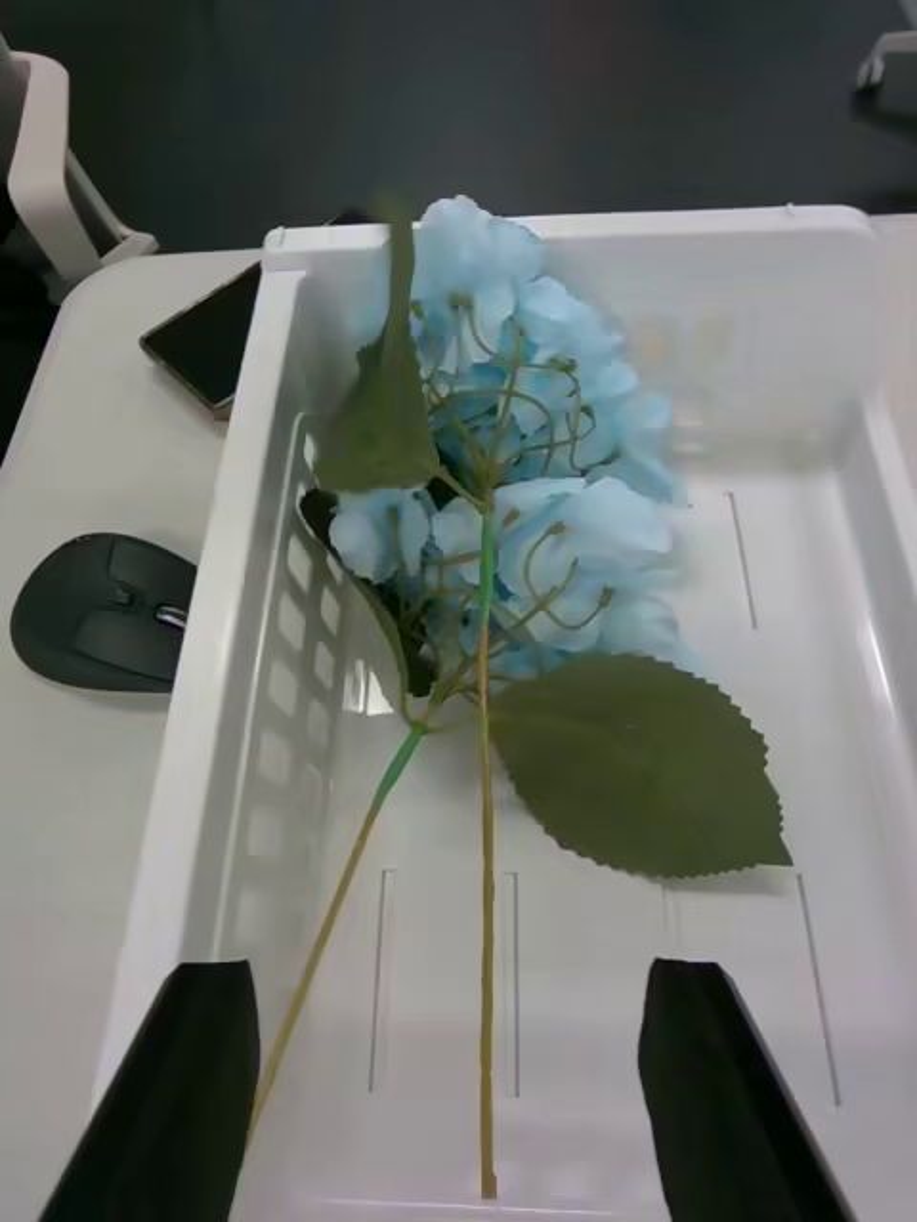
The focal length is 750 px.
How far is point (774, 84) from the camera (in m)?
1.918
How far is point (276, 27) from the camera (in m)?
2.237
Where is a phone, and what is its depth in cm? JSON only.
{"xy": [199, 335], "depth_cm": 44.2}
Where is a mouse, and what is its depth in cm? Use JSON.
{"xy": [104, 606], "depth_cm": 33.4}
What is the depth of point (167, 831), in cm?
20.7
